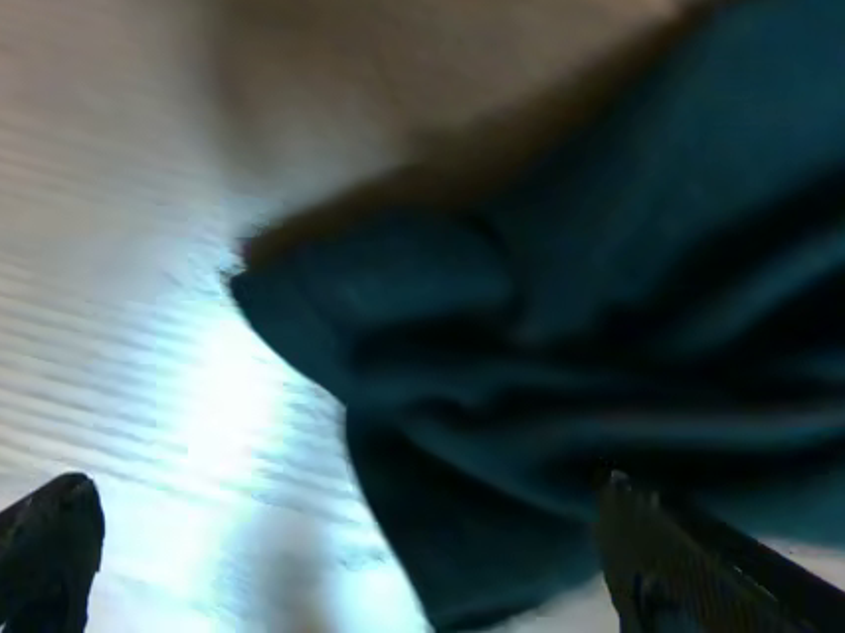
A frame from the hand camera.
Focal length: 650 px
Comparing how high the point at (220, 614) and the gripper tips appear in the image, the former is lower.
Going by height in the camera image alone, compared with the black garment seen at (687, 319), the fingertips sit lower.
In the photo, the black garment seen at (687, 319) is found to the right of the gripper.
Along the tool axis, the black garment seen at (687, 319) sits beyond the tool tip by 10.7 centimeters.
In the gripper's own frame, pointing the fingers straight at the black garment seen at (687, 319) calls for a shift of 10.8 centimeters right and 3.0 centimeters down.
